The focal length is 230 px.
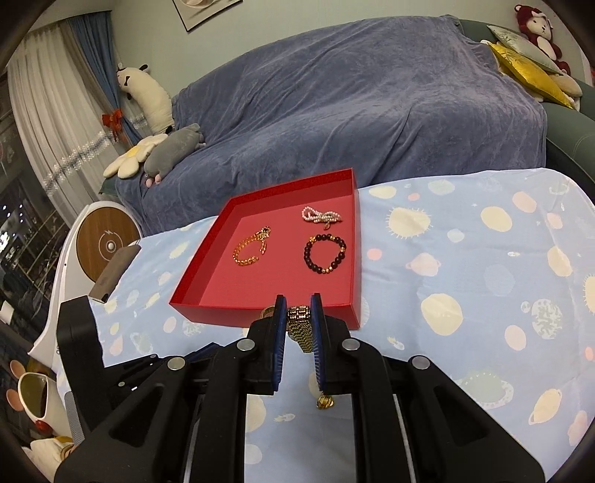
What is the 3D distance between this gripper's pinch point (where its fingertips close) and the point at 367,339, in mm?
115

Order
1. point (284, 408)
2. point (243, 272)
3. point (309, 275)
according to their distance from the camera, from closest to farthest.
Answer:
point (284, 408)
point (309, 275)
point (243, 272)

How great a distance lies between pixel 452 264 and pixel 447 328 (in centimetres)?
8.0

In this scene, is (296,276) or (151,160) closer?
(296,276)

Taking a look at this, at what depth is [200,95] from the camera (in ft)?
4.10

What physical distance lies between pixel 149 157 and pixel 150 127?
0.77 meters

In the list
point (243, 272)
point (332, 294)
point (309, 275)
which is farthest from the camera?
point (243, 272)

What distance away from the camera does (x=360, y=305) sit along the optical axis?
0.22 meters

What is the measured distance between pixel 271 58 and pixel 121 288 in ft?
4.42

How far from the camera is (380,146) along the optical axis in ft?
2.28

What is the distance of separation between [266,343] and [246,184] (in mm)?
878

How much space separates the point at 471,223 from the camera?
24.3cm

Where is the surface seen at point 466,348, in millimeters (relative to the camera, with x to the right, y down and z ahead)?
(154, 99, 151)

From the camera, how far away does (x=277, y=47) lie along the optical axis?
101.5 centimetres

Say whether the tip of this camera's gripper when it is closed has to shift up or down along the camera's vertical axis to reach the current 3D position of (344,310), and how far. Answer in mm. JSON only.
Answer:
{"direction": "down", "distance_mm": 21}

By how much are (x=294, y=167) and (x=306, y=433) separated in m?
0.80

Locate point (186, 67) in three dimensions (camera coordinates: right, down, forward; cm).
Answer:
(-85.9, -133.5, 122.3)

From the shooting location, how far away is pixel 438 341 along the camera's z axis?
0.555ft

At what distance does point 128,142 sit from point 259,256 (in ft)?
5.81

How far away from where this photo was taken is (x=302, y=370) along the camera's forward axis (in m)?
0.20

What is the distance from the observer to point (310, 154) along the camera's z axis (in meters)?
0.77

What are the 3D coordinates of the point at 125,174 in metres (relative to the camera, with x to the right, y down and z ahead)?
(-1.034, -0.399, 1.044)

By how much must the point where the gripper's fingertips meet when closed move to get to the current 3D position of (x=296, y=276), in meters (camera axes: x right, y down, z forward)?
(-0.003, 0.008, 0.163)

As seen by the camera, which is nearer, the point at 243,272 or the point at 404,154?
the point at 243,272

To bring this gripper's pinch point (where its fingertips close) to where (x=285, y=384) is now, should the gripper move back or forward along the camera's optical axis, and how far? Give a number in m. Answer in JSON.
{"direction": "forward", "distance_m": 0.064}

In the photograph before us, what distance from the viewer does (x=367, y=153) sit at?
71.6cm
